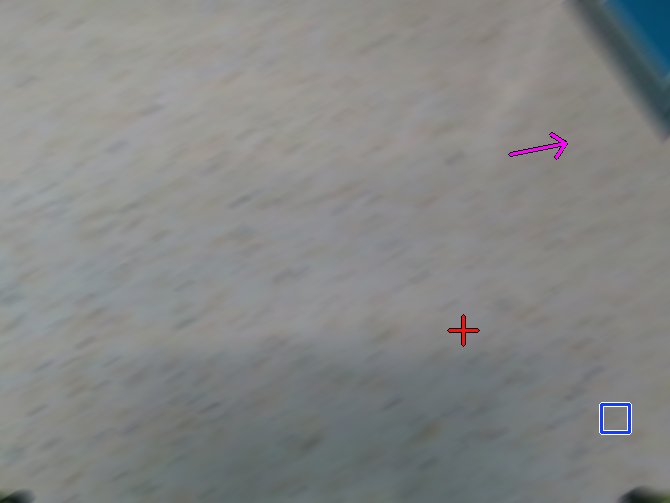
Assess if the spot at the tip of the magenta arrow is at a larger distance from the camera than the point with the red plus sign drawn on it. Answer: Yes.
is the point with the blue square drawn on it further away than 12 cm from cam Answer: Yes.
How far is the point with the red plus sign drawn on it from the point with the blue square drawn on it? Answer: 5.9 cm.
